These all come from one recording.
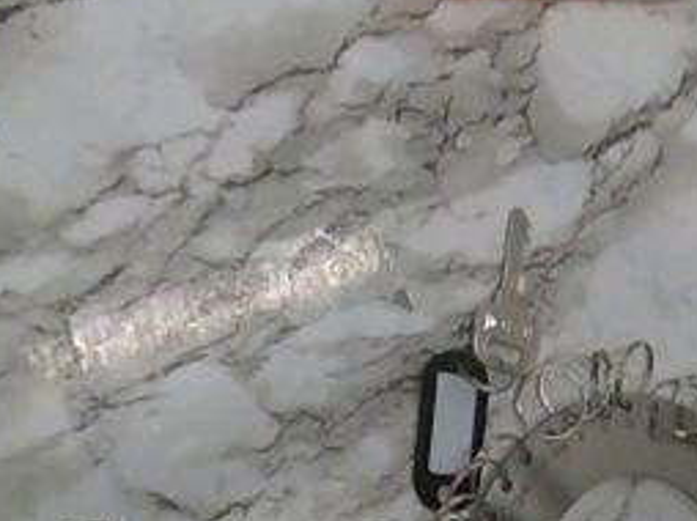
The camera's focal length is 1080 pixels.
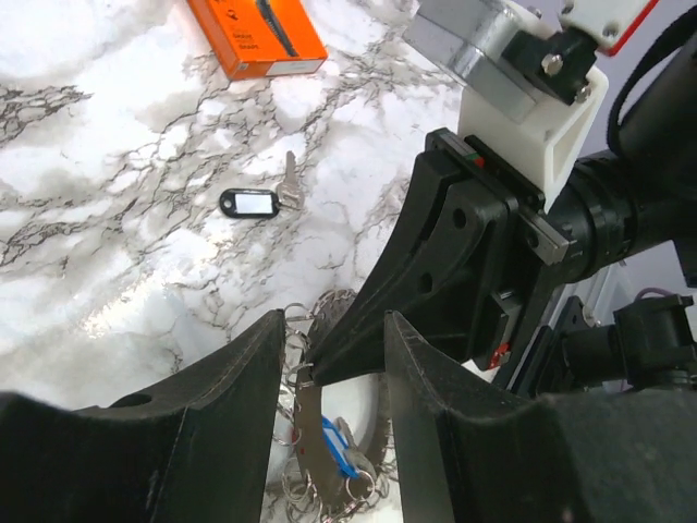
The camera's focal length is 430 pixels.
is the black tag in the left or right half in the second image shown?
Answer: left
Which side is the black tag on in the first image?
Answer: right
